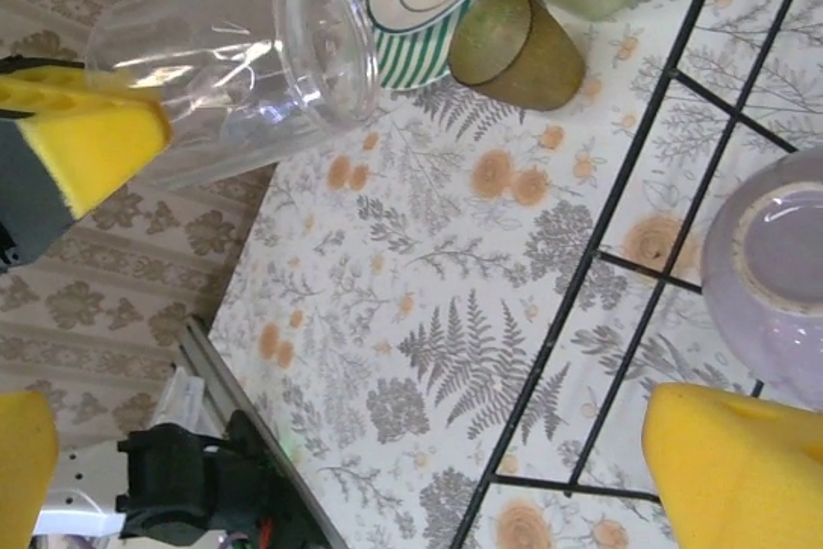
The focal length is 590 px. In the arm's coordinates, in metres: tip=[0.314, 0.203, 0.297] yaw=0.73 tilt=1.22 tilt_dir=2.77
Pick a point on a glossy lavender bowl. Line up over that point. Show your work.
Glossy lavender bowl: at (764, 243)
Where the gripper would land: right of the picture
Error right in the picture ~ 0.021 m (as if seen from straight overhead; perspective puts the point's pixel left of the landing spot)
Error up in the picture ~ 0.080 m
Picture right, in the arm's axes = (cos(yaw), sin(yaw)) = (cos(0.73), sin(0.73)) = (0.745, 0.667)
Picture up, in the arm's axes = (-sin(yaw), cos(yaw)) = (-0.667, 0.745)
Move = error right * picture right + error up * picture up = 0.021 * (0.745, 0.667) + 0.080 * (-0.667, 0.745) = (-0.038, 0.074) m
Goal = tip + move = (0.314, 0.203) + (-0.038, 0.074) = (0.276, 0.277) m
Distance to move = sqrt((-0.038)**2 + 0.074**2) = 0.083 m
Lined up before moving (within 0.02 m)? 0.083 >= 0.02, so no
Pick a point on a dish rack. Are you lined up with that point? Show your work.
Dish rack: at (673, 76)
Where the gripper would land: right of the picture
Error right in the picture ~ 0.021 m (as if seen from straight overhead; perspective puts the point's pixel left of the landing spot)
Error up in the picture ~ 0.153 m
Picture right, in the arm's axes = (cos(yaw), sin(yaw)) = (cos(0.73), sin(0.73)) = (0.745, 0.667)
Picture up, in the arm's axes = (-sin(yaw), cos(yaw)) = (-0.667, 0.745)
Move = error right * picture right + error up * picture up = 0.021 * (0.745, 0.667) + 0.153 * (-0.667, 0.745) = (-0.086, 0.128) m
Goal = tip + move = (0.314, 0.203) + (-0.086, 0.128) = (0.228, 0.331) m
Distance to move = sqrt((-0.086)**2 + 0.128**2) = 0.154 m
Lined up (within 0.02 m)? 0.154 >= 0.02, so no
